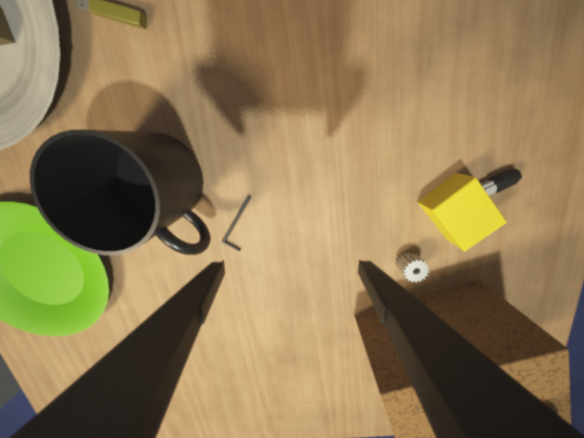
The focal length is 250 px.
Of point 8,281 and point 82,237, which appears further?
point 8,281

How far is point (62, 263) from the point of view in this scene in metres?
0.281

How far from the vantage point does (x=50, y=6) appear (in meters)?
0.193

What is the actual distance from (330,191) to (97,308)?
0.294m

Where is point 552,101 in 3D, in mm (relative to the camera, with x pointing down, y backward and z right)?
(-106, -228, 234)

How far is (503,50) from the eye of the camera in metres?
0.217

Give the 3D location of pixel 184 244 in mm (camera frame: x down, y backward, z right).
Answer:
(21, -199, -85)

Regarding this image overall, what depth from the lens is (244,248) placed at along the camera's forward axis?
0.277m

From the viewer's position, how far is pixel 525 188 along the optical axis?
9.94 inches

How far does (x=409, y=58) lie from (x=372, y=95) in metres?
0.041

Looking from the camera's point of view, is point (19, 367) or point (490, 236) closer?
point (490, 236)

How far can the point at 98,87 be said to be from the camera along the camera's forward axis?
0.754ft

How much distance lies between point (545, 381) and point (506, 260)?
11.8 centimetres

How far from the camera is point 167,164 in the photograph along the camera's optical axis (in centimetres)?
19.1

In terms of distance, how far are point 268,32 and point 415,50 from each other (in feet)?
0.415

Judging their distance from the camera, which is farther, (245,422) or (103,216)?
(245,422)

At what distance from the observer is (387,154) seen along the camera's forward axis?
0.244 metres

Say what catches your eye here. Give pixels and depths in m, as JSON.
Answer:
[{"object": "gear", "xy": [412, 266], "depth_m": 0.254}, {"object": "plug", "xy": [502, 181], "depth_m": 0.237}, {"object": "mug", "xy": [117, 190], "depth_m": 0.249}, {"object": "plate", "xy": [43, 276], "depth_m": 0.287}, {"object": "block", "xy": [462, 210], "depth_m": 0.228}, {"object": "hex key", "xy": [234, 223], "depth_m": 0.265}]
